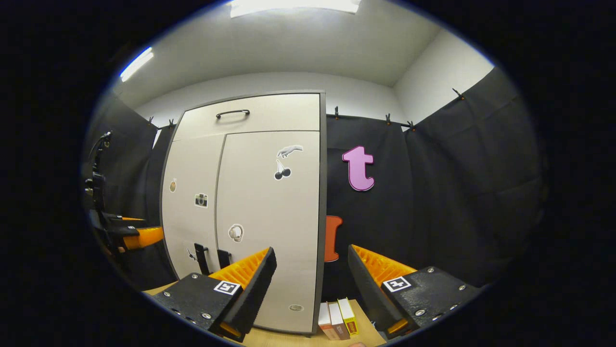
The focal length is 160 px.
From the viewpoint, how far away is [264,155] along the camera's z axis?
35.2 cm

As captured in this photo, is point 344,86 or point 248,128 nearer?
point 248,128

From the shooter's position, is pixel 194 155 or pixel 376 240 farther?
pixel 376 240

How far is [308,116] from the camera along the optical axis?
14.96 inches

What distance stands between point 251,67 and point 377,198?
2.205 m

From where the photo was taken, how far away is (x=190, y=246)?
303 mm

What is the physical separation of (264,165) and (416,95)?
1692 mm

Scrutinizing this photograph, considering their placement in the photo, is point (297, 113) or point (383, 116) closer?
point (297, 113)

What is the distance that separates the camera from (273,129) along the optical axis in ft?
1.218

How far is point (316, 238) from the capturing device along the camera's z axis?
1.024 feet

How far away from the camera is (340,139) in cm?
82.8

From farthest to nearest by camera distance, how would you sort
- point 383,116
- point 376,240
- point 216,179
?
point 383,116 → point 376,240 → point 216,179

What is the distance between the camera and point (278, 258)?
303mm

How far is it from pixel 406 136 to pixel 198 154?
1149 mm

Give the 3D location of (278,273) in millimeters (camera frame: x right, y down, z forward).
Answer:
(-72, 261, 295)

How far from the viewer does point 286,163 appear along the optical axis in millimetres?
346

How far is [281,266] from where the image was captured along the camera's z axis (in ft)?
0.980

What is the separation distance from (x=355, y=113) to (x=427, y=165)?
94.9cm

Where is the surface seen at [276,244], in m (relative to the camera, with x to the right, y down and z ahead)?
(-0.071, 0.172, 0.310)

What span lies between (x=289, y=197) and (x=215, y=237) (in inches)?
9.24

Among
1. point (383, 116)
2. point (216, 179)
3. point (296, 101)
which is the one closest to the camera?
point (216, 179)

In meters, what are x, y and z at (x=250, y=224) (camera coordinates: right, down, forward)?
(-0.135, 0.125, 0.319)

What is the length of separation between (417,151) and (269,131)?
88.1cm
